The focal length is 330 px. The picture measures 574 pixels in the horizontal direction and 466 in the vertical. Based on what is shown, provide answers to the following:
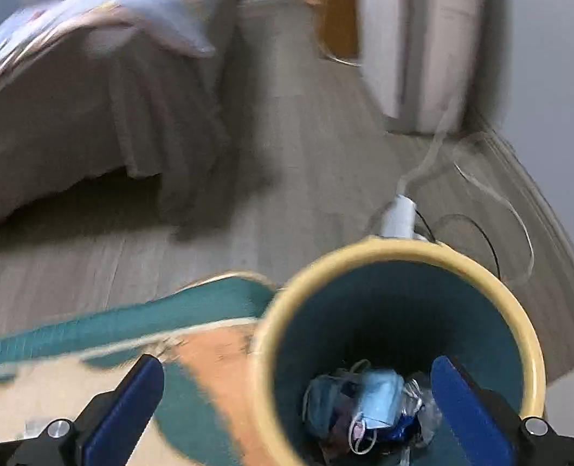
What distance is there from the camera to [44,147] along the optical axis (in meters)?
0.616

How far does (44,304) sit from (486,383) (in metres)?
0.883

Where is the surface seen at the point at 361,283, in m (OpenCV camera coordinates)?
(0.075, 0.050, 0.327)

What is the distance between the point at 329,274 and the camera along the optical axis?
0.305 metres

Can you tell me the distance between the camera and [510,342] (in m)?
0.249

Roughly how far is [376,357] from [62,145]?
76.8 centimetres

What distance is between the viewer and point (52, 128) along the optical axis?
0.588 meters

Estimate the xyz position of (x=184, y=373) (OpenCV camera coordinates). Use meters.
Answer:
(-0.096, 0.126, 0.276)

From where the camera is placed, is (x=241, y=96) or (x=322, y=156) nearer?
(x=322, y=156)

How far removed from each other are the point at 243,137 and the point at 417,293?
76.1 centimetres

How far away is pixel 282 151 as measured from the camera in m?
0.887

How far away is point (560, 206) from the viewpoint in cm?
53.3

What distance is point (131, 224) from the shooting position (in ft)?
2.529

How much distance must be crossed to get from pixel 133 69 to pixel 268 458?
633mm

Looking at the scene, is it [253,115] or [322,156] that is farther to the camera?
[253,115]

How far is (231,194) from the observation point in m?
0.791

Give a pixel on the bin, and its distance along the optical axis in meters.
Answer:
(531, 347), 0.224 meters

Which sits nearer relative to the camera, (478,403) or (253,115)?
(478,403)
